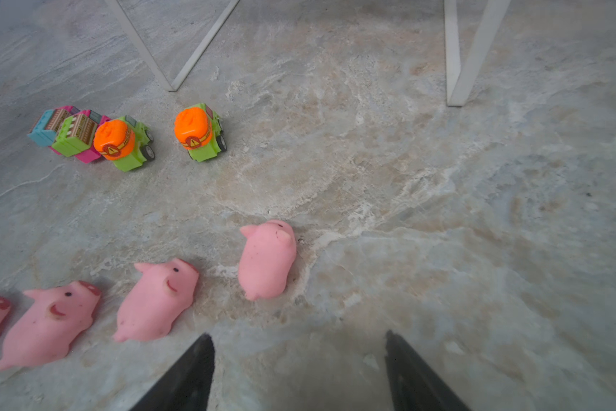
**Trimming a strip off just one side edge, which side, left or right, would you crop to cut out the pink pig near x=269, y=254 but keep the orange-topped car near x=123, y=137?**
right

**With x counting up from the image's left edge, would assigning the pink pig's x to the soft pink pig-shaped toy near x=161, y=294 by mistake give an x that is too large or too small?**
too large

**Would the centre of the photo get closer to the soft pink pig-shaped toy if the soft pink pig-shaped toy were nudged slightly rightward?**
yes

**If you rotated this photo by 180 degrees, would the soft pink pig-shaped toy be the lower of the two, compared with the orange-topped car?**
no

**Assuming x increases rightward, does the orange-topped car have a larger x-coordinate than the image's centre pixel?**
no

